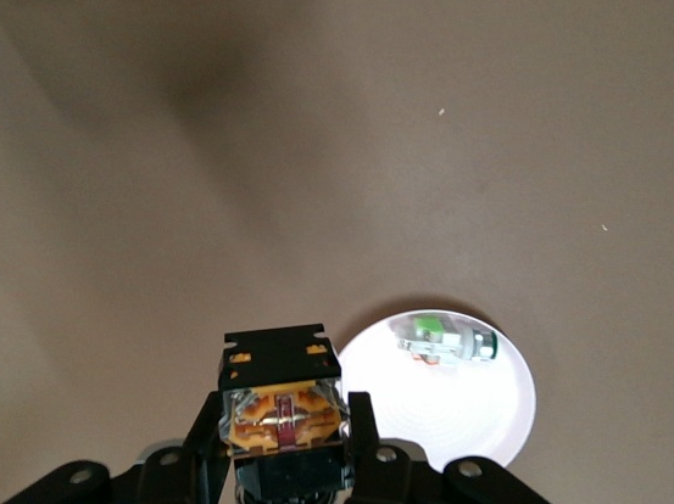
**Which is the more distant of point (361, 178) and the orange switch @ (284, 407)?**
I think point (361, 178).

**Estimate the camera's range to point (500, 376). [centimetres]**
Maybe 42.2 centimetres.

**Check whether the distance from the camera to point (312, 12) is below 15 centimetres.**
No.

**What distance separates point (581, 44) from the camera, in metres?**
Approximately 0.362 metres.

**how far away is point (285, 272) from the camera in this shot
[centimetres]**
Close to 41.4 centimetres.

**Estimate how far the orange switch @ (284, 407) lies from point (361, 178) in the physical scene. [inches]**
I get 11.1 inches.

